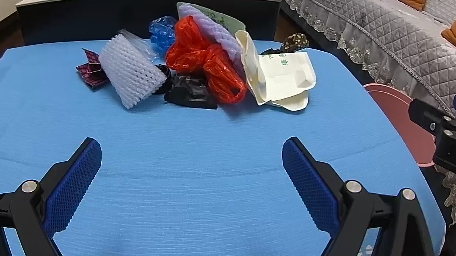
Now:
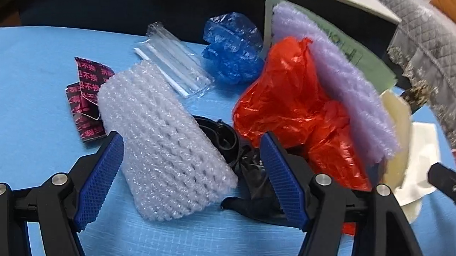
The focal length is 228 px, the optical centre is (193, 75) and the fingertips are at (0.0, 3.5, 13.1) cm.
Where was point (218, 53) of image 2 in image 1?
[158, 37]
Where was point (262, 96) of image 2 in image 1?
[176, 46]
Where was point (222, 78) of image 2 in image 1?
[161, 50]
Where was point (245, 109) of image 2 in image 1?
[170, 55]
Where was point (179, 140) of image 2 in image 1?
[138, 64]
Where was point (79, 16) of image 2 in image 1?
[71, 33]
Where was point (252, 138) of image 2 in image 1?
[176, 68]
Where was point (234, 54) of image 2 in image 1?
[166, 35]
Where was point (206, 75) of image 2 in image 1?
[153, 52]
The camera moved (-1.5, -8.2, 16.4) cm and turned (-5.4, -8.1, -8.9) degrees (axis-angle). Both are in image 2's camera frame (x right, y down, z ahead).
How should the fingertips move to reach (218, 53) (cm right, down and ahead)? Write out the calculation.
Match in image 1: (158, 37)
Lens distortion: small
Corrected for the turn = (158, 37) rotated by (5.4, 8.1, 8.9) degrees = (198, 12)
Parallax in y = 12 - 53 = -41 px
Pixels from centre = 12 - 75 = -63 px
Depth = (focal length × move down - pixels from centre × move ahead) / parallax = (228 × (-8.2) - (-63) × 16.4) / (-41) = (-1869.6 - (-1033.2)) / (-41) = -836.4 / (-41) = 20.4 cm
Right of the camera = (x - centre x) × depth / focal length = (218 - 193) × 20.4 / 228 = 2.2 cm
Down from the camera = (y - centre y) × depth / focal length = (53 - 75) × 20.4 / 228 = -2.0 cm
From the fingertips = (right, down, depth) - fingertips = (2.2, -2.0, 20.4) - (0.0, 3.5, 13.1) = (2.2, -5.5, 7.3) cm
Between the fingers? no
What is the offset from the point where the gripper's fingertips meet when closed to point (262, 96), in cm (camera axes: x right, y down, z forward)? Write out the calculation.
Match in image 1: (176, 46)
Lens distortion: small
Corrected for the turn = (176, 46) rotated by (5.4, 8.1, 8.9) degrees = (215, 24)
Parallax in y = 24 - 96 = -72 px
Pixels from centre = 24 - 75 = -51 px
Depth = (focal length × move down - pixels from centre × move ahead) / parallax = (228 × (-8.2) - (-51) × 16.4) / (-72) = (-1869.6 - (-836.4)) / (-72) = -1033.2 / (-72) = 14.4 cm
Right of the camera ≈ 4.5 cm
Down from the camera ≈ 1.4 cm
From the fingertips = (right, down, depth) - fingertips = (4.5, 1.4, 14.4) - (0.0, 3.5, 13.1) = (4.5, -2.1, 1.3) cm
Between the fingers? no
